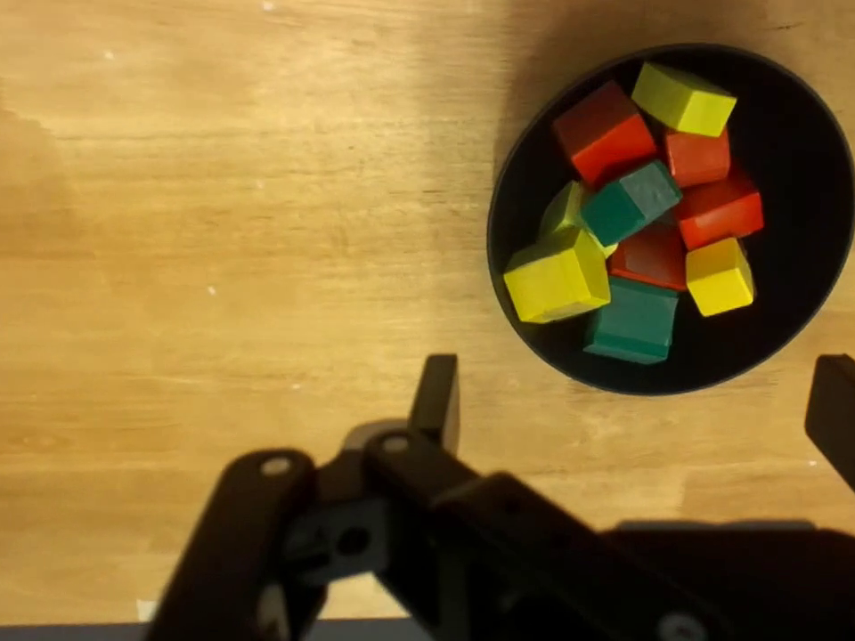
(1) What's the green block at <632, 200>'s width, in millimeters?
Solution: 26 millimeters.
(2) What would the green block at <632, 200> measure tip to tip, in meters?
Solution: 0.046 meters.
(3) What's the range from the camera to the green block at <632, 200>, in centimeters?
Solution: 30.4 centimeters.
